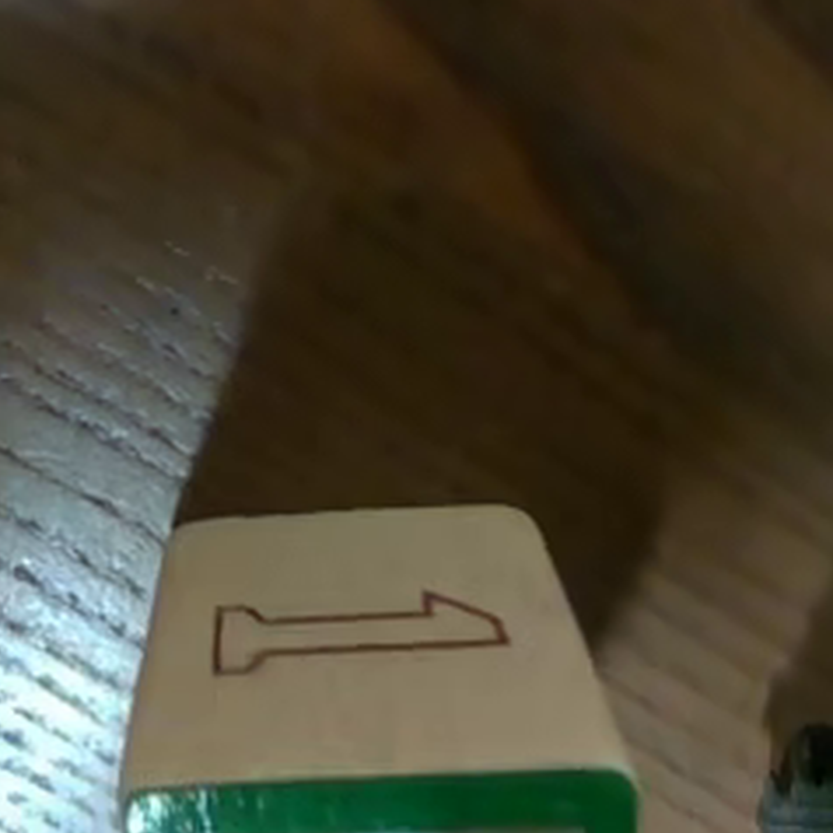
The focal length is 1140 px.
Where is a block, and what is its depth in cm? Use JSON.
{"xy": [379, 806], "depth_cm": 6.5}
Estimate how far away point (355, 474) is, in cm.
9.0
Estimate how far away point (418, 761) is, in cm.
6.5
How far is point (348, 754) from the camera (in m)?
0.07
